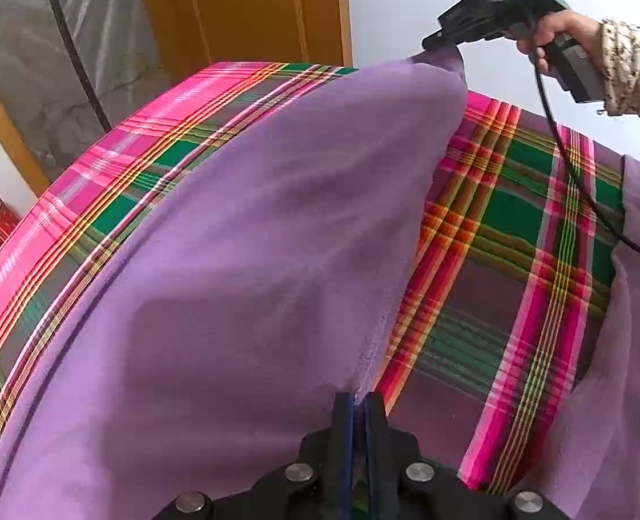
The range from the camera to the purple cloth at <248, 252> is 18.7 centimetres.
The range from the camera to pixel <103, 432> is 13.3 centimetres.
The range from the camera to pixel <323, 100> is 27.2 centimetres.
The range from the camera to pixel <409, 277> is 16.7 centimetres.
The range from the camera to pixel <250, 440> is 12.3 centimetres.
The range from the camera to pixel <574, 199> is 18.8 centimetres.
